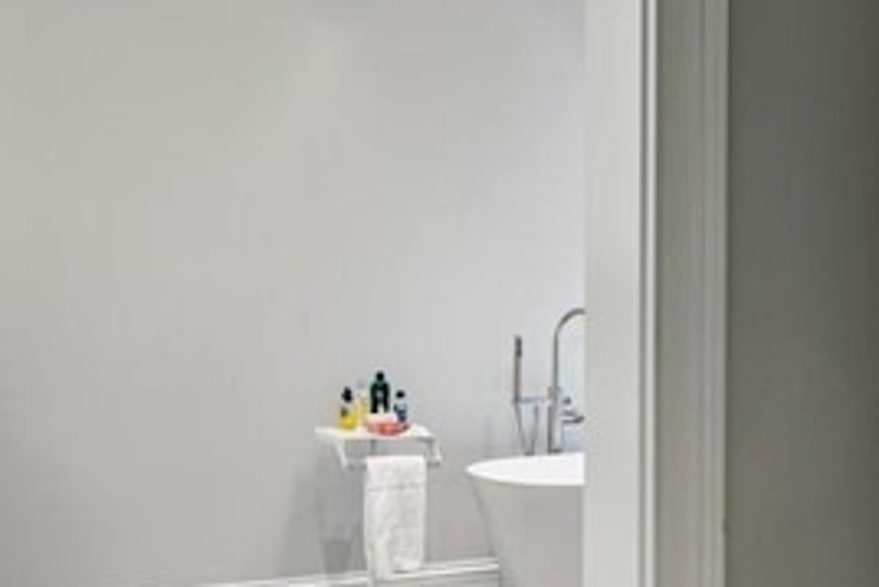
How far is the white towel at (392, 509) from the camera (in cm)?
390.6
